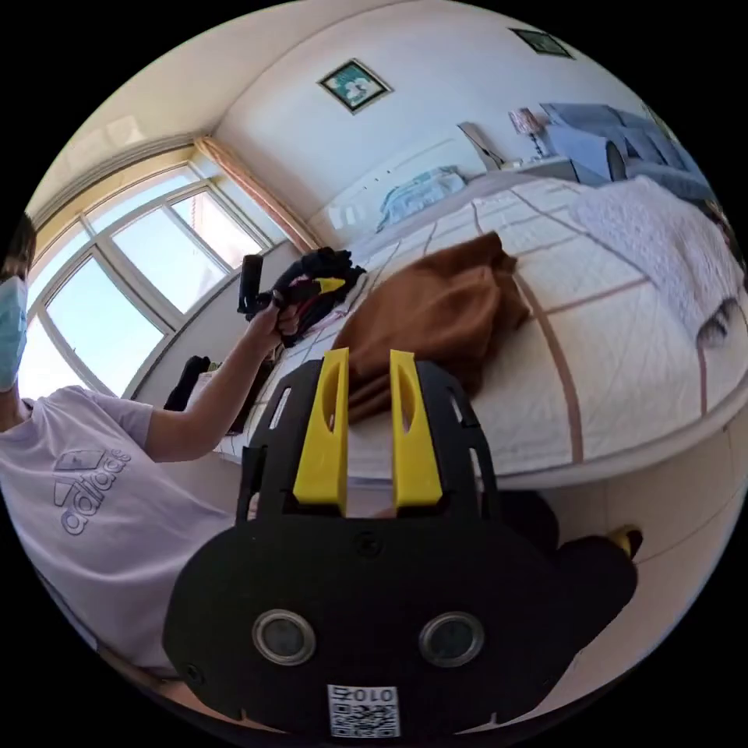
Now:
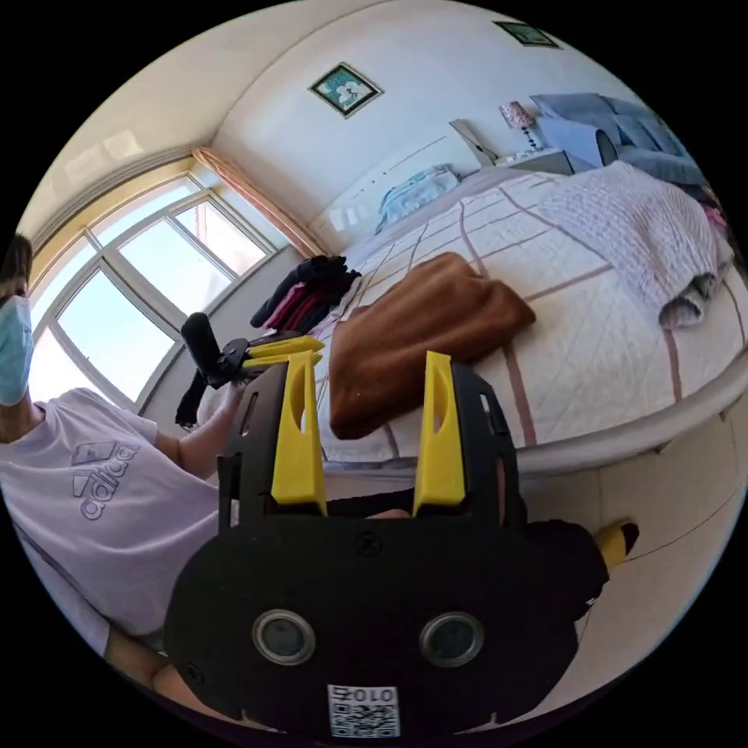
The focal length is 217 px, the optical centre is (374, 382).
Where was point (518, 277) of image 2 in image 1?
[554, 282]
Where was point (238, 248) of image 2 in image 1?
[233, 242]
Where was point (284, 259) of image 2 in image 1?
[281, 254]
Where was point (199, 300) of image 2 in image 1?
[192, 294]
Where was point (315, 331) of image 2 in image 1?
[317, 328]
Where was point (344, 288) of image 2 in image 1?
[349, 284]
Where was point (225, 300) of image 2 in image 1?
[218, 294]
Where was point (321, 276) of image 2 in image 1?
[327, 269]
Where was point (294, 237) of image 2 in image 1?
[292, 232]
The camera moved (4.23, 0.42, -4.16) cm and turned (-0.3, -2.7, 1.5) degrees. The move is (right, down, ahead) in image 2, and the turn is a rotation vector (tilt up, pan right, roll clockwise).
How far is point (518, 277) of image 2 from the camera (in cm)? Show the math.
Match in image 1: (554, 282)
Lens distortion: too large to triangulate
Depth ≈ 22.8 cm
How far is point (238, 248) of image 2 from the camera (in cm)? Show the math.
Match in image 1: (233, 242)
Lens distortion: too large to triangulate
Depth ≈ 162.7 cm
